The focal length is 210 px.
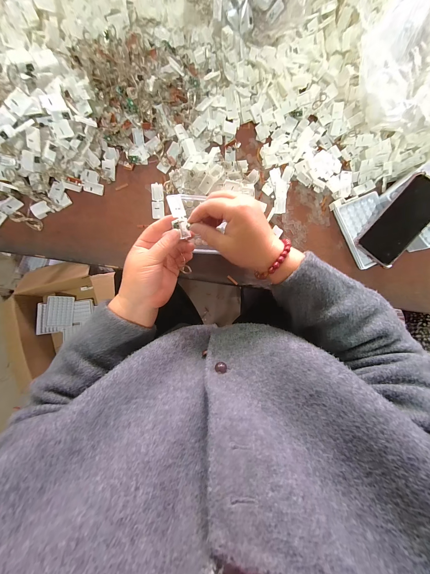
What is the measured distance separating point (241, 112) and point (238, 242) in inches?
12.25

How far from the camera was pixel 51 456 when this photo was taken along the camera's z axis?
0.557 ft

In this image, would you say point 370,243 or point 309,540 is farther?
point 370,243

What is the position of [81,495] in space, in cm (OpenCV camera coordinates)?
(-9.7, 15.1, 15.6)

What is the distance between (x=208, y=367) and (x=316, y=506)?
0.14m

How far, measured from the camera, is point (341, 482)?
16.2cm

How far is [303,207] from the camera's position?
41.7 cm

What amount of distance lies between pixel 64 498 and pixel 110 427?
51mm

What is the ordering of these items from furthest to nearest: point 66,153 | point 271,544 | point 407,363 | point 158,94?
1. point 158,94
2. point 66,153
3. point 407,363
4. point 271,544

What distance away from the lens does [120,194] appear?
36.0 centimetres

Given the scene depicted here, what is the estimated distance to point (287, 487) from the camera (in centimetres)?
13.6

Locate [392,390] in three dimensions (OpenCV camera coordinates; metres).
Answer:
(0.179, 0.105, 0.216)

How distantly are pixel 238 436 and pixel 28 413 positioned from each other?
0.855 ft

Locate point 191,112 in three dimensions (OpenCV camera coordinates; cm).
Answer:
(-4.2, -30.4, 37.4)

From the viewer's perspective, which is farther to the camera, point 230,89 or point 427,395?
point 230,89

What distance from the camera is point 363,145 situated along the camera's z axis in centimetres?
42.8

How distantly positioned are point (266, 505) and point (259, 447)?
0.03m

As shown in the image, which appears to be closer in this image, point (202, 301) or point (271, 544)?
point (271, 544)

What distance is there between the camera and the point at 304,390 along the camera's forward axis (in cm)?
20.9

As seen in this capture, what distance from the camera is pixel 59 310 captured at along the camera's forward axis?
0.97 m

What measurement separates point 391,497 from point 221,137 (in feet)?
1.62

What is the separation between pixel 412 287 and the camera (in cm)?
45.3

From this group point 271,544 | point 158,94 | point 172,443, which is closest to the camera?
point 271,544
